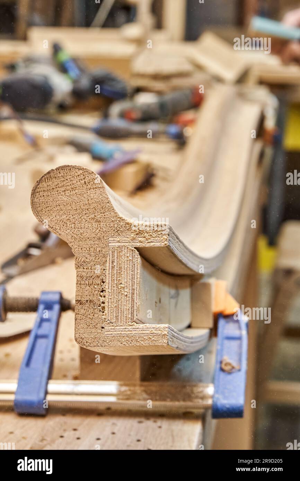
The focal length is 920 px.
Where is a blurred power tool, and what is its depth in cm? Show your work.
Pixel: (156, 106)
Edge pixels: (108, 114), (202, 97)
Size in the image = sqrt((202 - 108)^2 + (114 - 97)^2) = 96 px
Physical size ≈ 26.3 cm
Depth = focal length * physical size / size in the image = 920 * 26.3 / 96 = 252.0 cm
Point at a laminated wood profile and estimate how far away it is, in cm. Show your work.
Pixel: (150, 246)
Edge pixels: (79, 344), (243, 100)
Size in the image = sqrt((243 - 79)^2 + (344 - 100)^2) = 294 px
Physical size ≈ 39.4 cm
Depth = focal length * physical size / size in the image = 920 * 39.4 / 294 = 123.3 cm
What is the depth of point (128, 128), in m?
2.338
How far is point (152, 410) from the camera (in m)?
1.321
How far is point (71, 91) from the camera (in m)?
2.646
